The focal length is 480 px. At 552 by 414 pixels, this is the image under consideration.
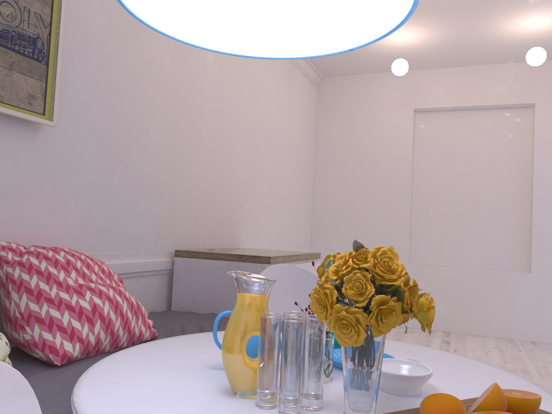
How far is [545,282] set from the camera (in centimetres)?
488

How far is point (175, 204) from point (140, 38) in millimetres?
1019

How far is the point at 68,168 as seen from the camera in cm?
225

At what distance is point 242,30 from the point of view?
1156 mm

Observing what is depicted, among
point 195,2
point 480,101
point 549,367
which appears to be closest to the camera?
point 195,2

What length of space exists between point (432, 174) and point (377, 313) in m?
4.95

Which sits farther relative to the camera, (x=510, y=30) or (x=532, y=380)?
(x=510, y=30)

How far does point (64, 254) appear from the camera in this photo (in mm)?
1914

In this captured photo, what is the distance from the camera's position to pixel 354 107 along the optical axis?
574cm

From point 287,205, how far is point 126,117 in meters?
2.62

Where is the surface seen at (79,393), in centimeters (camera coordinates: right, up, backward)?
(-41, -39, -100)

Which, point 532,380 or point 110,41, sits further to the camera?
point 532,380

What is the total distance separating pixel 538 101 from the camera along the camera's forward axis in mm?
5012

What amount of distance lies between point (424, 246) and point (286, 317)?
4801 millimetres

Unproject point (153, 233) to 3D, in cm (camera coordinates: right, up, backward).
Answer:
(-74, -16, -288)

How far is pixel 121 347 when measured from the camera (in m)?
1.90

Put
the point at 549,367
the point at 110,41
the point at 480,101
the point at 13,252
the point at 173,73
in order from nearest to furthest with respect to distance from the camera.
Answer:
the point at 13,252, the point at 110,41, the point at 173,73, the point at 549,367, the point at 480,101

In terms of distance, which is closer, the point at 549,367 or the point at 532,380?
the point at 532,380

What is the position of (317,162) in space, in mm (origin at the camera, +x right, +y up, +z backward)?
(512, 545, -5858)

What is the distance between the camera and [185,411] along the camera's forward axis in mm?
929

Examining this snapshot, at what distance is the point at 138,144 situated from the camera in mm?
2721

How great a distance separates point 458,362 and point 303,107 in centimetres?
433

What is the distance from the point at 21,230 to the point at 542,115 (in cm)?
498
